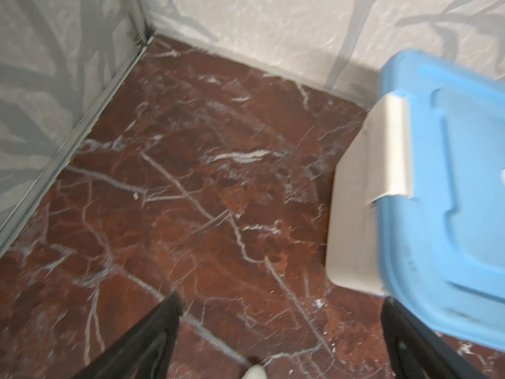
the blue lid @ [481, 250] side relative to gripper (left/right): right
the blue lid depth from viewpoint: 15 cm
